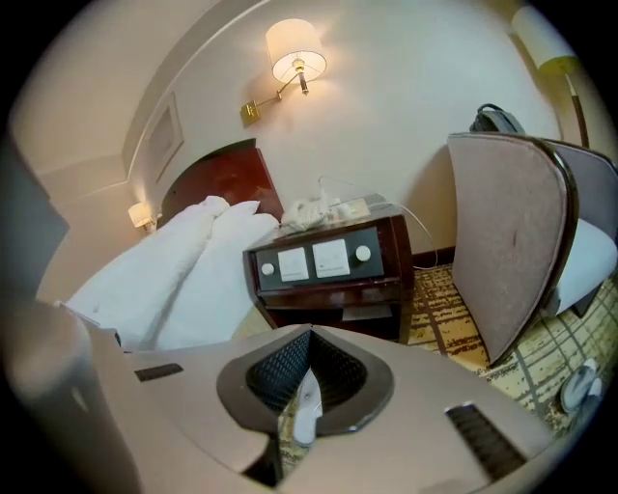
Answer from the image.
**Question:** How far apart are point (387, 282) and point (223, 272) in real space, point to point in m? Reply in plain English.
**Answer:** The segment joining point (387, 282) and point (223, 272) has a length of 0.488 meters.

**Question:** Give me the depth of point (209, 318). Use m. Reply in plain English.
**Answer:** Point (209, 318) sits 0.355 meters from the camera.

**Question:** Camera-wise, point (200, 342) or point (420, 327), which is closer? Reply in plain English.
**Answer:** For point (200, 342) versus point (420, 327), closer to the camera is point (200, 342).

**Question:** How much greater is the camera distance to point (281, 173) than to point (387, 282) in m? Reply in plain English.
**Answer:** From the viewpoint, point (281, 173) is farther than point (387, 282) by approximately 0.444 meters.

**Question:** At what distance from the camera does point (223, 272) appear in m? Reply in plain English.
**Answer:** Judging by eye, point (223, 272) is 0.443 meters from the camera.

